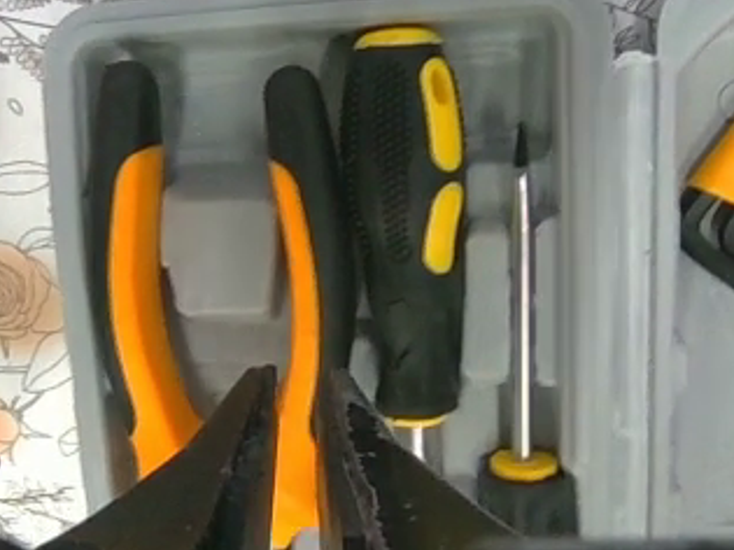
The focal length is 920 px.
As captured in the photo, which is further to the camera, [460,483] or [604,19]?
[460,483]

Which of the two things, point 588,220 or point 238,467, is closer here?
point 238,467

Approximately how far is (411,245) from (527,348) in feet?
0.111

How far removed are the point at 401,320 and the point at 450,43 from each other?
6.0 centimetres

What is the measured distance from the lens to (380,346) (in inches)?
7.92

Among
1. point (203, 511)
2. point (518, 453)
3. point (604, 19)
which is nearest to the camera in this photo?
point (203, 511)

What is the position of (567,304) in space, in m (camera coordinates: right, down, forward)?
(0.041, 0.006, 0.192)

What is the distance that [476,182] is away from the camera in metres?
0.195

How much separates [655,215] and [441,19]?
5.8cm

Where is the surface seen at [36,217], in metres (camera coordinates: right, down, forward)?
(-0.085, -0.015, 0.228)

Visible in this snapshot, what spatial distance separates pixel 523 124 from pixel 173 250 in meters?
0.081

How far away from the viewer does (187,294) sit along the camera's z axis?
20.5 centimetres

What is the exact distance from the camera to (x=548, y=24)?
18.4cm

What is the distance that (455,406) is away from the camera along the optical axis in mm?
202

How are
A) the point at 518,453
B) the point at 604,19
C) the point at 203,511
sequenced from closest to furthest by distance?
1. the point at 203,511
2. the point at 604,19
3. the point at 518,453

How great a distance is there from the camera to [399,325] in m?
0.195

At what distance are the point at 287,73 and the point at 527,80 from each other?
1.97 inches

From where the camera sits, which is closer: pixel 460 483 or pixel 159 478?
pixel 159 478

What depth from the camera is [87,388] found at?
0.693 ft

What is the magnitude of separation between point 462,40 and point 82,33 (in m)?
0.081

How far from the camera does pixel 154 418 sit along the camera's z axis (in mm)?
200

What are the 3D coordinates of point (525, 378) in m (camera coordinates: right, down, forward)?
(0.033, 0.022, 0.198)

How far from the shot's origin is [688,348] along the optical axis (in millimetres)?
204
